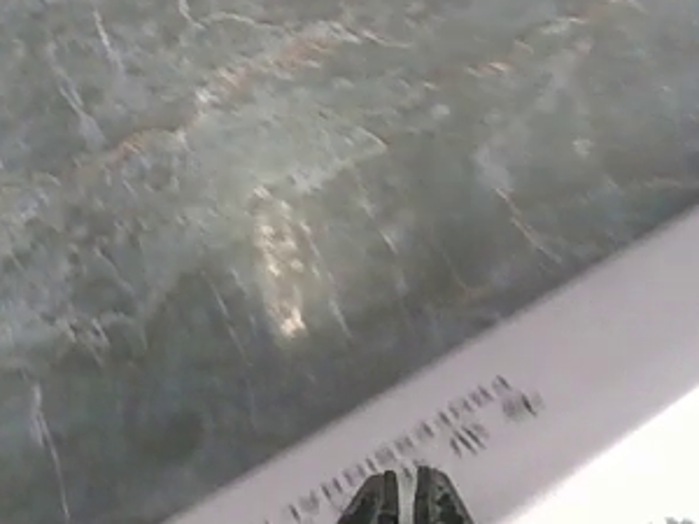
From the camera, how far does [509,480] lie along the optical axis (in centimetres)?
14.9

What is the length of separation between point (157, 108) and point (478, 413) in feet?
0.27

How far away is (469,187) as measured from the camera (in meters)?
0.20

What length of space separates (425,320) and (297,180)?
0.137 feet

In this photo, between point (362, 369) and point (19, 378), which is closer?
point (19, 378)

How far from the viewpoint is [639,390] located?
0.16 metres

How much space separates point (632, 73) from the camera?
20.4 centimetres

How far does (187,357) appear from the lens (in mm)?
184

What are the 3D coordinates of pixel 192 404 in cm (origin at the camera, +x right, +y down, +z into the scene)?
(-3.2, 2.9, 18.6)

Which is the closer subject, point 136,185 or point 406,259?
point 136,185

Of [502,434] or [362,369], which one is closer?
[502,434]

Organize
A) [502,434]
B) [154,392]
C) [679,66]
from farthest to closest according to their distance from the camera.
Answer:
[679,66] > [154,392] > [502,434]

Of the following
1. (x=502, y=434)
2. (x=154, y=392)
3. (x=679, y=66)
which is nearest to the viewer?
(x=502, y=434)

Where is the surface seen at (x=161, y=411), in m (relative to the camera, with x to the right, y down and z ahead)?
(-0.038, 0.030, 0.184)

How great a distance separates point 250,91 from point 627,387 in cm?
8.9

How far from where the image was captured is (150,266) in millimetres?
178

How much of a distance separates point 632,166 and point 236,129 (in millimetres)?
91

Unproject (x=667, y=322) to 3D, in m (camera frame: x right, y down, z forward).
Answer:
(0.061, 0.012, 0.172)

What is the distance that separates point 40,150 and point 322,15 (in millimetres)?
57

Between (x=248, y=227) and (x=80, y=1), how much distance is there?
0.160ft

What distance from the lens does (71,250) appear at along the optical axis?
17.3 cm

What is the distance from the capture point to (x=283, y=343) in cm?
19.0

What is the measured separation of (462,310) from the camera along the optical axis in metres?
0.20
